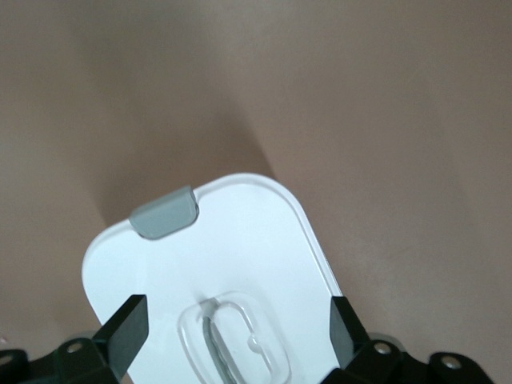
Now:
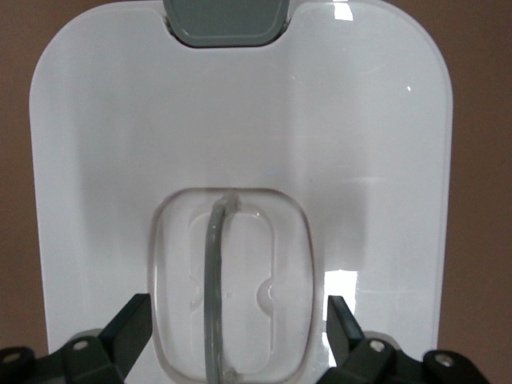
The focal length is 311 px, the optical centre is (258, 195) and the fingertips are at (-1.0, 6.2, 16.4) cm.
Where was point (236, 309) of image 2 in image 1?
[241, 356]
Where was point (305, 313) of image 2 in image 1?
[280, 343]
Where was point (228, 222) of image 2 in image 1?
[216, 315]
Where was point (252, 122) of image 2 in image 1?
[204, 263]
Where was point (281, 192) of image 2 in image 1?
[235, 290]
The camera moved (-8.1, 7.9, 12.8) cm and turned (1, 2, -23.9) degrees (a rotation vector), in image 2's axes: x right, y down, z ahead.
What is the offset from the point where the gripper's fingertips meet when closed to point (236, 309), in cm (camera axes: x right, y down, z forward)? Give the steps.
In image 1: (241, 356)
Lens distortion: small
Corrected for the turn = (241, 356) rotated by (-1, -2, 23.9) degrees = (164, 340)
Shift in x = 164 - 236 = -72 px
Pixels from centre = 164 - 258 = -94 px
Depth = (focal length · move right - pixels from centre · move ahead) / shift = (311 · (-8.1) - (-94) · 12.8) / (-72) = (-2519.1 - (-1203.2)) / (-72) = -1315.9 / (-72) = 18.3 cm
Right of the camera = (x - centre x) · depth / focal length = (236 - 258) · 18.3 / 311 = -1.3 cm
Down from the camera = (y - centre y) · depth / focal length = (309 - 195) · 18.3 / 311 = 6.7 cm
Offset = (right, down, depth) - fingertips = (-1.3, 6.7, 18.3) - (-1.0, 6.2, 16.4) = (-0.3, 0.5, 1.9) cm
Would closing now pinch that exact spot? no
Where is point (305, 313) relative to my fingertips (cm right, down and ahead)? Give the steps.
In image 1: (280, 343)
Lens distortion: small
Corrected for the turn = (280, 343) rotated by (-1, -2, 23.9) degrees = (206, 344)
Shift in x = 206 - 305 = -99 px
Pixels from centre = 206 - 258 = -52 px
Depth = (focal length · move right - pixels from centre · move ahead) / shift = (311 · (-8.1) - (-52) · 12.8) / (-99) = (-2519.1 - (-665.6)) / (-99) = -1853.5 / (-99) = 18.7 cm
Right of the camera = (x - centre x) · depth / focal length = (305 - 258) · 18.7 / 311 = 2.8 cm
Down from the camera = (y - centre y) · depth / focal length = (313 - 195) · 18.7 / 311 = 7.1 cm
Offset = (right, down, depth) - fingertips = (2.8, 7.1, 18.7) - (-1.0, 6.2, 16.4) = (3.8, 0.9, 2.3) cm
Would closing now pinch that exact spot? no
